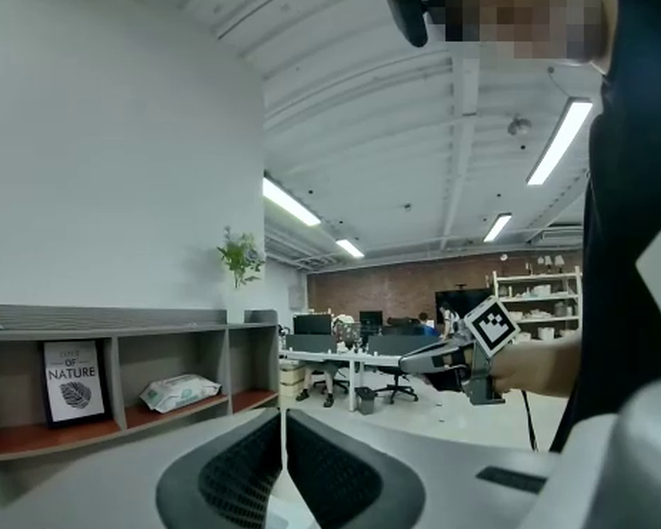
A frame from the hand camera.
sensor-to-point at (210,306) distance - 0.66 m
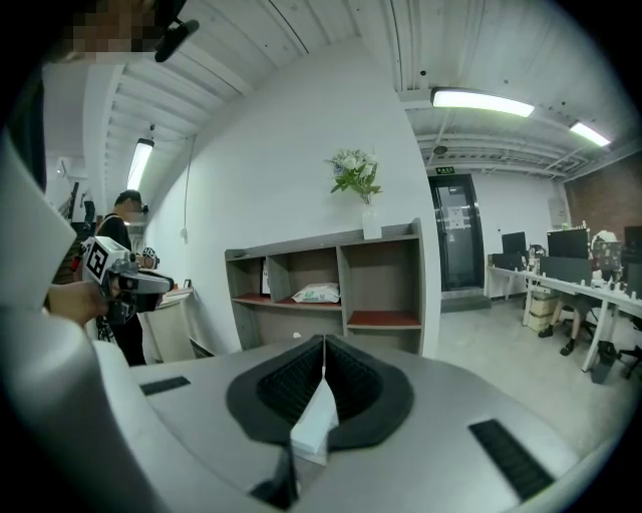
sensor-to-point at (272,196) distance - 0.75 m
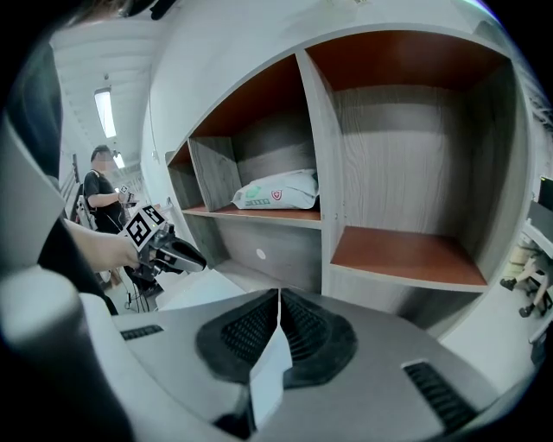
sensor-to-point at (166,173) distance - 0.91 m
